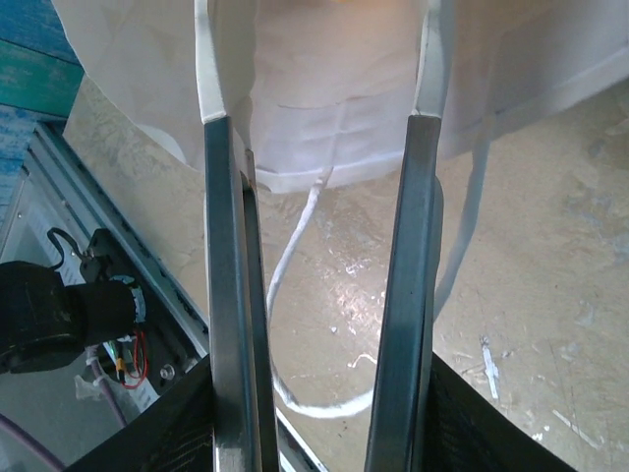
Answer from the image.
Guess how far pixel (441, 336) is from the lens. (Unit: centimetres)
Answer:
25.1cm
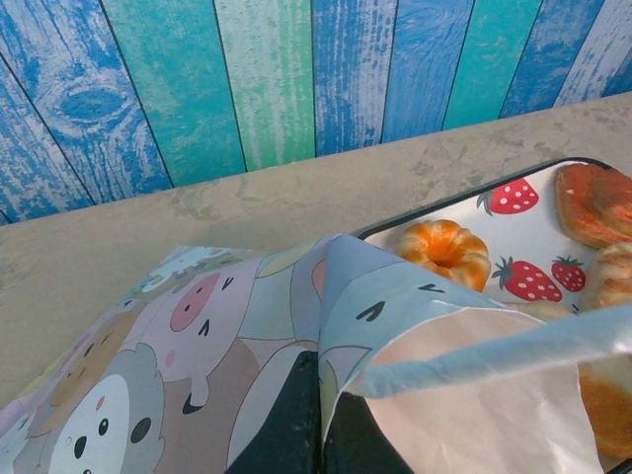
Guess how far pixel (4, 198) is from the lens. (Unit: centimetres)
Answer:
43.2cm
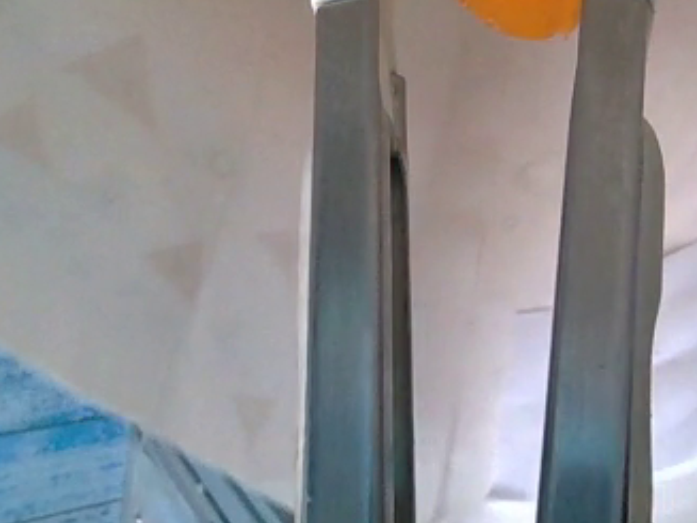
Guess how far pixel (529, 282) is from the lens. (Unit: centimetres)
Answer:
29.0cm
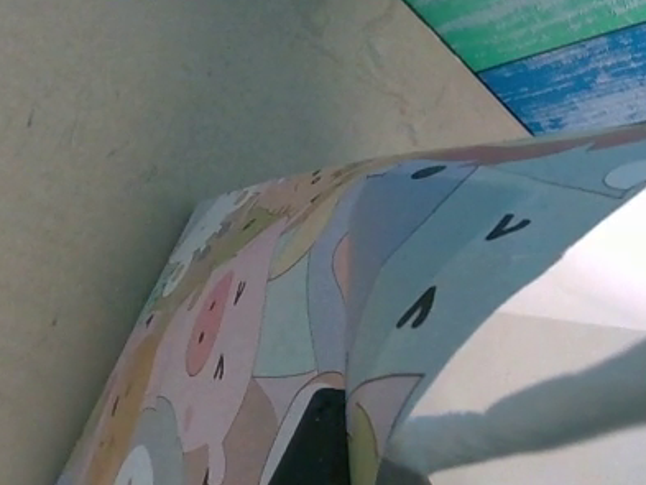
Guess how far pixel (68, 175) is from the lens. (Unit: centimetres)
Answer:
28.8cm
